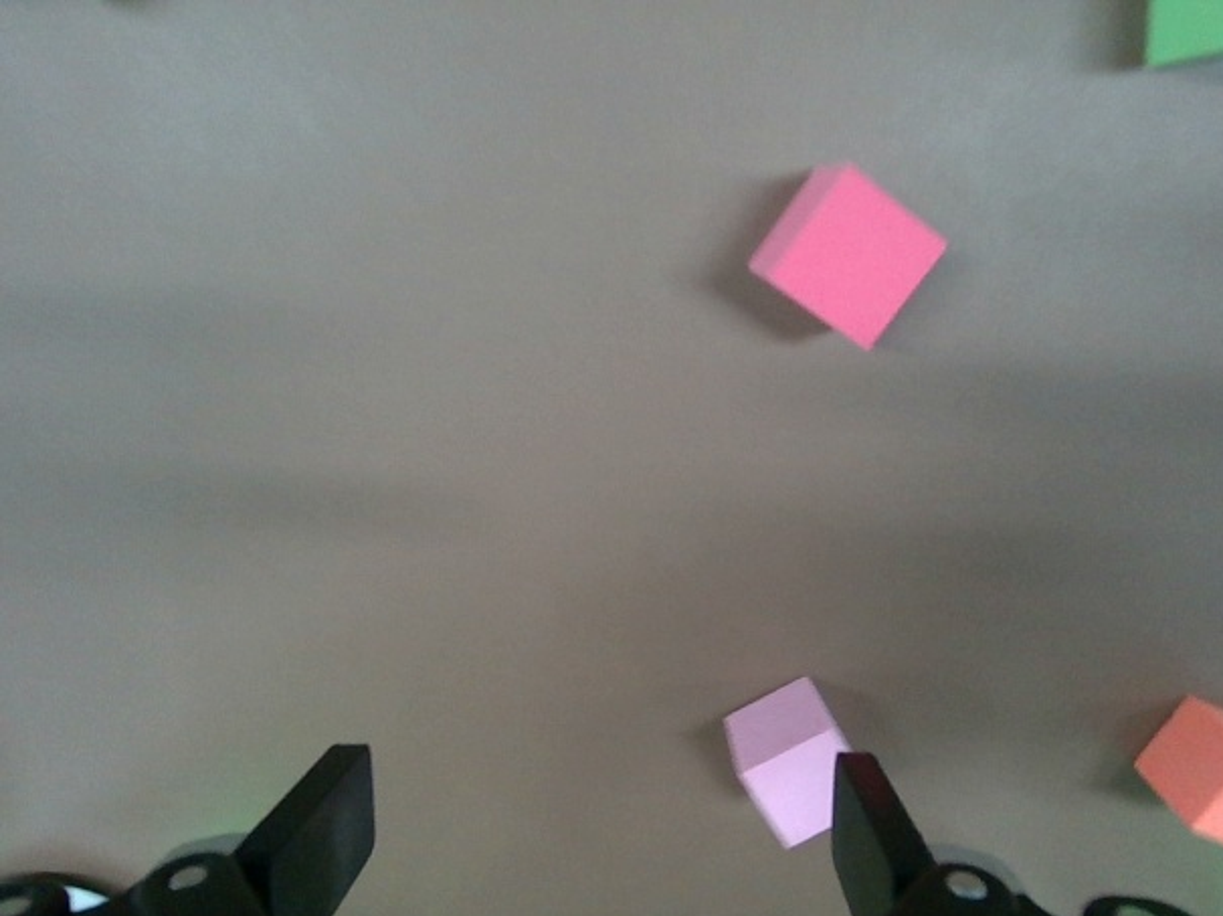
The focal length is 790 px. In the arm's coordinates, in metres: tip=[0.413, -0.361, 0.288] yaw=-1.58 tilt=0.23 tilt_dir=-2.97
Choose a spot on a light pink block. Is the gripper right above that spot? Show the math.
Light pink block: at (791, 759)
Going straight down, the gripper lands at: (610, 441)
Offset right in the image ≈ 0.097 m
Offset up in the image ≈ -0.176 m
Image right, in the arm's axes = (cos(yaw), sin(yaw)) = (cos(-1.58), sin(-1.58)) = (-0.009, -1.000)
Image up, in the arm's axes = (-sin(yaw), cos(yaw)) = (1.000, -0.009)
Move = offset right × image right + offset up × image up = 0.097 × (-0.009, -1.000) + (-0.176) × (1.000, -0.009) = (-0.177, -0.095) m
Goal = tip + move = (0.413, -0.361) + (-0.177, -0.095) = (0.236, -0.456) m
Distance to move = √((-0.177)² + (-0.095)²) = 0.201 m
Lined up (within 0.02 m)? 0.201 ≥ 0.02, so no
